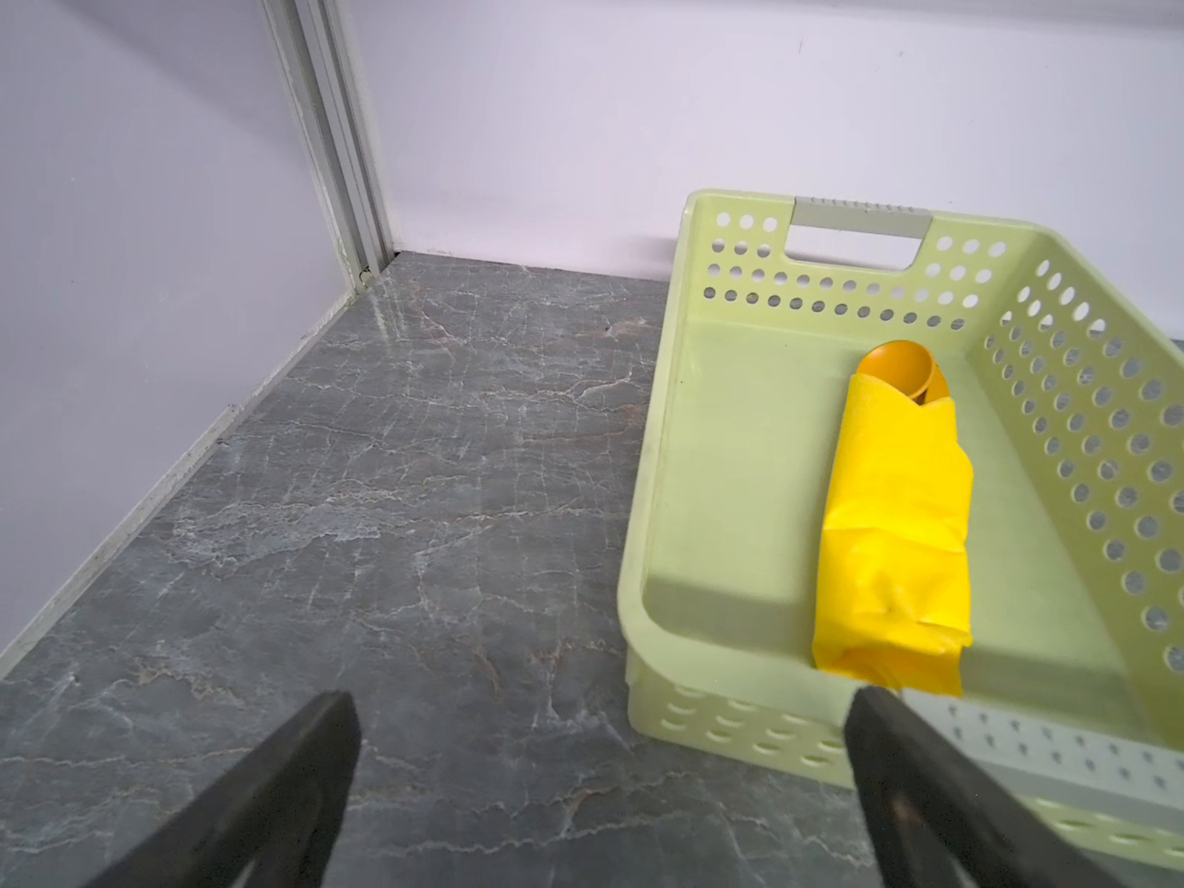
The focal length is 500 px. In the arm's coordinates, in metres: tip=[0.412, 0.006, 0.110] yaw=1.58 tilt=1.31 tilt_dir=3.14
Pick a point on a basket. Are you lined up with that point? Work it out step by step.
Basket: pixel (1133, 491)
Spot straight below the gripper: (580, 854)
Gap right in the picture ≈ 0.235 m
Gap up in the picture ≈ 0.105 m
Picture right, in the arm's axes = (cos(yaw), sin(yaw)) = (cos(1.58), sin(1.58)) = (-0.009, 1.000)
Picture up, in the arm's axes = (-sin(yaw), cos(yaw)) = (-1.000, -0.009)
Move = gap right · picture right + gap up · picture up = 0.235 · (-0.009, 1.000) + 0.105 · (-1.000, -0.009) = (-0.107, 0.234) m
New position = tip + move = (0.412, 0.006) + (-0.107, 0.234) = (0.305, 0.240) m
Distance to move = √((-0.107)² + 0.234²) = 0.257 m
Lined up (within 0.02 m)? 0.257 ≥ 0.02, so no
